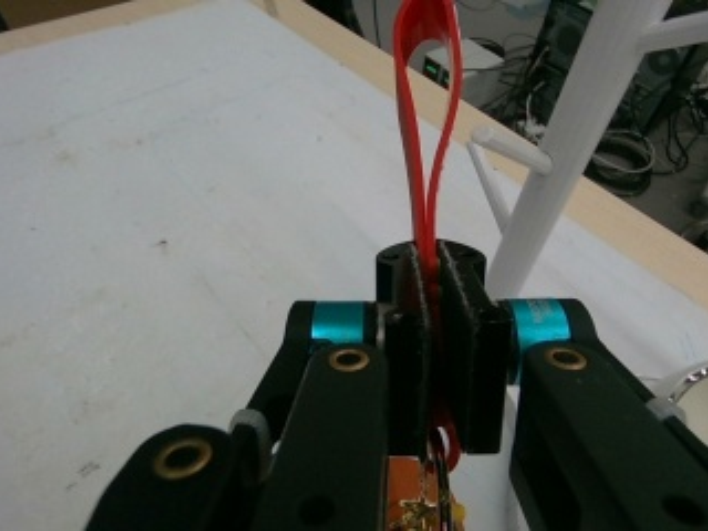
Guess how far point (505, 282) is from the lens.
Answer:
About 24 centimeters from the camera.
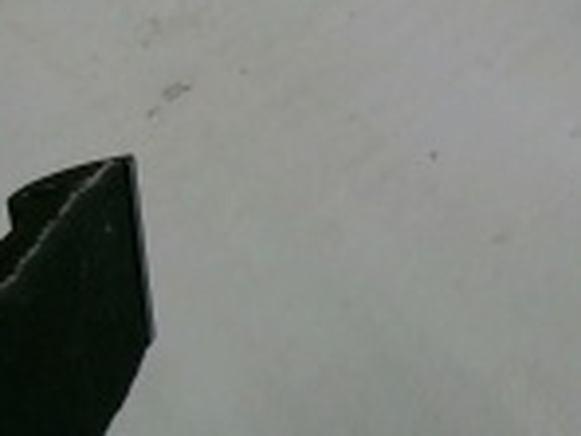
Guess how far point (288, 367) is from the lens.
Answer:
About 19 centimeters from the camera.
